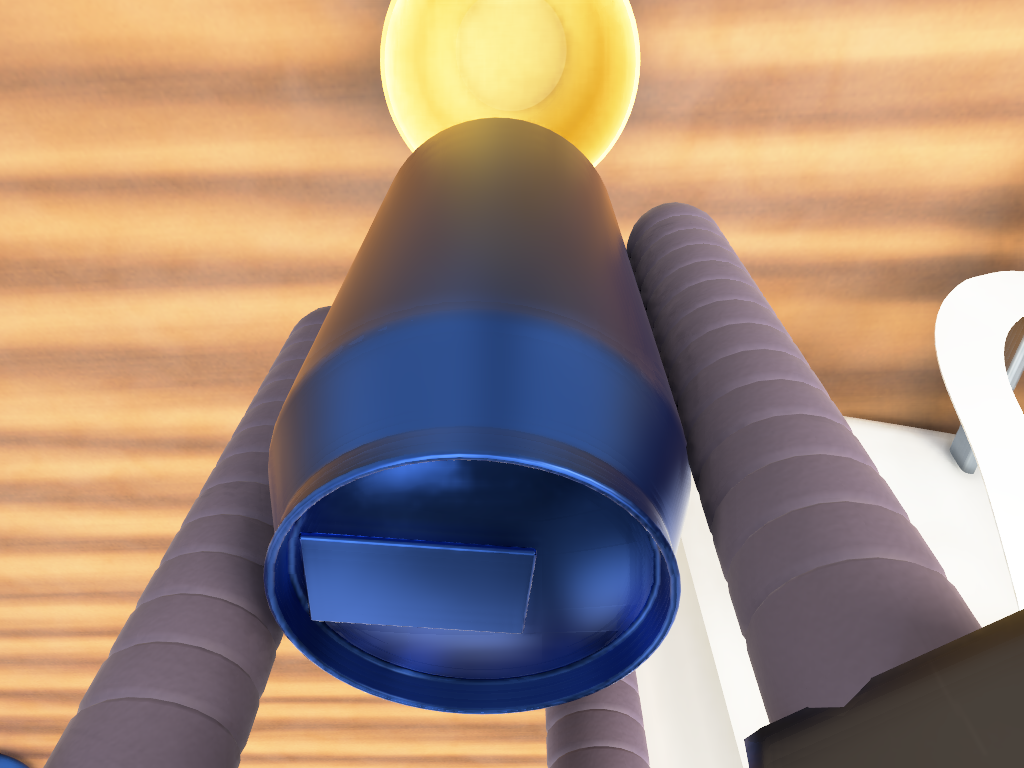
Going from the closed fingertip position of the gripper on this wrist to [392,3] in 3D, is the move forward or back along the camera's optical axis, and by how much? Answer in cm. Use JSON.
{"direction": "forward", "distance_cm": 7.3}

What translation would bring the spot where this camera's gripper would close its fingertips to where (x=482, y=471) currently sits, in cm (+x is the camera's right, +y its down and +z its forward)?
(-0.6, 1.3, -8.0)

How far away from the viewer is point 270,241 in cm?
32.2

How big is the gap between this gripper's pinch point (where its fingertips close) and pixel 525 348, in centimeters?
7.6

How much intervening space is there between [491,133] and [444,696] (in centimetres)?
9.5

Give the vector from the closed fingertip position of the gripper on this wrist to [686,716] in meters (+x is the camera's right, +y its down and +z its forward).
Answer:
(0.060, 0.125, 0.095)

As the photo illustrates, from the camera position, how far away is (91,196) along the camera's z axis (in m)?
0.309

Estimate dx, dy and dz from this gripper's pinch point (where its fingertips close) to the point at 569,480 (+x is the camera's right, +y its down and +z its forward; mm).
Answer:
(3, 14, -79)

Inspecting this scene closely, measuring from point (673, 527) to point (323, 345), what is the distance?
0.143 ft

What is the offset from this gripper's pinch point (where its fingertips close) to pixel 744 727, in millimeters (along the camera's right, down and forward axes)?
(73, 117, 71)

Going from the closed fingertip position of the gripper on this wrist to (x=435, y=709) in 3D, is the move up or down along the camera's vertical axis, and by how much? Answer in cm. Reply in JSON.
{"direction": "down", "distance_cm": 4.5}

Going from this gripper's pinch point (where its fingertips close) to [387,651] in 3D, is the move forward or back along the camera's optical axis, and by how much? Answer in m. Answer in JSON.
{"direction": "back", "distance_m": 0.063}

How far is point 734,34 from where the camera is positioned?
0.880 feet

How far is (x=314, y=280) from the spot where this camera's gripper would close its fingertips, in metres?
0.225

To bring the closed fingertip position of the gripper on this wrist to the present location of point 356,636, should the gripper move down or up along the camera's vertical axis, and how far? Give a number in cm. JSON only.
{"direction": "down", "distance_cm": 3.5}

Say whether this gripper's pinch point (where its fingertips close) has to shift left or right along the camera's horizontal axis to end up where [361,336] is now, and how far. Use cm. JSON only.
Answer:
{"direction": "left", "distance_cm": 1.9}

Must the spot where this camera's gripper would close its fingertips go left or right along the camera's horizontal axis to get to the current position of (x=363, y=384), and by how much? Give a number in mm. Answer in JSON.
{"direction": "left", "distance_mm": 18}

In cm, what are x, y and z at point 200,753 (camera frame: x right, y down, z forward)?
(-2.9, 3.5, 6.2)

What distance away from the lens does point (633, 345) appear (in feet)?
0.244

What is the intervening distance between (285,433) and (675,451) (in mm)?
42
